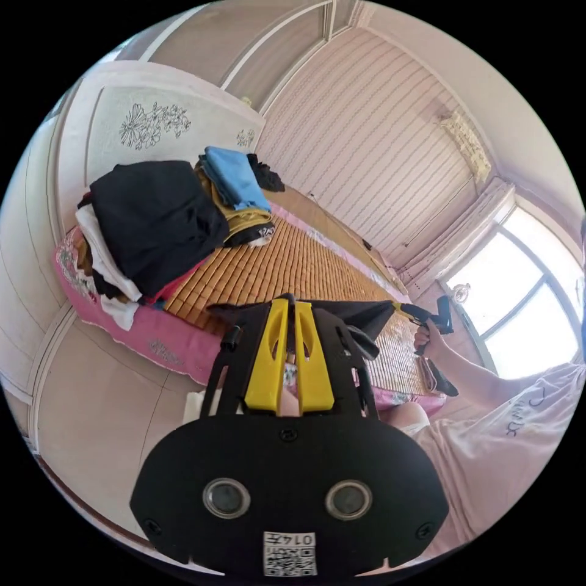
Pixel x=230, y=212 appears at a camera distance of 19.3 inches.
